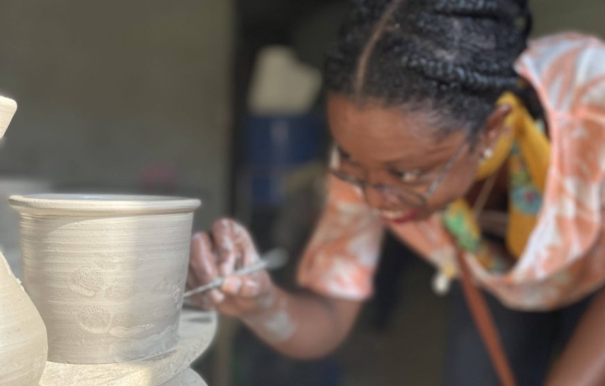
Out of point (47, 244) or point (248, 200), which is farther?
point (248, 200)

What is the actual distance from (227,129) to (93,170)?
71 centimetres

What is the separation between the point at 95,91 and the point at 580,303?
2.12 meters

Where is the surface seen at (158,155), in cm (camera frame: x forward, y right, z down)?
(267, -72, -19)

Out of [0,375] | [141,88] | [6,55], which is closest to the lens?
[0,375]

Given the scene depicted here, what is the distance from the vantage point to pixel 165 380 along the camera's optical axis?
0.71m

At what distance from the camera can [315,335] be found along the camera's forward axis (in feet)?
4.40

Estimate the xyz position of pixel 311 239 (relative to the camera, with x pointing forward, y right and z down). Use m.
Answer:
(1.47, 0.03, 0.13)

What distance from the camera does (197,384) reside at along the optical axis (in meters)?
0.74

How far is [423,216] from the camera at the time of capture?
3.78 ft

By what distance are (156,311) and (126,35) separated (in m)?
2.11

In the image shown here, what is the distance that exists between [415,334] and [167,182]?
6.12 ft

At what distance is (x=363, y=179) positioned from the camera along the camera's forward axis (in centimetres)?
109

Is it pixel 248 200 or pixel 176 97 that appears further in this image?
pixel 248 200

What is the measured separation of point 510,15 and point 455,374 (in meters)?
1.08

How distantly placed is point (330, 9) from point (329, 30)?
0.17 meters

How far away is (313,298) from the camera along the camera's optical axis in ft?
4.63

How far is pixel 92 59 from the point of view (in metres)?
2.44

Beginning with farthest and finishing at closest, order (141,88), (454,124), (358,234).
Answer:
(141,88), (358,234), (454,124)

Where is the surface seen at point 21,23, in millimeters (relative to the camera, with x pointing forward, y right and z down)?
(2225, -1164, -702)

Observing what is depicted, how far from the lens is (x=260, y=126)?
3.40 m

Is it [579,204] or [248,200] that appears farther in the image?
[248,200]

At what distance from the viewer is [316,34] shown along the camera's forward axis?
14.3 feet
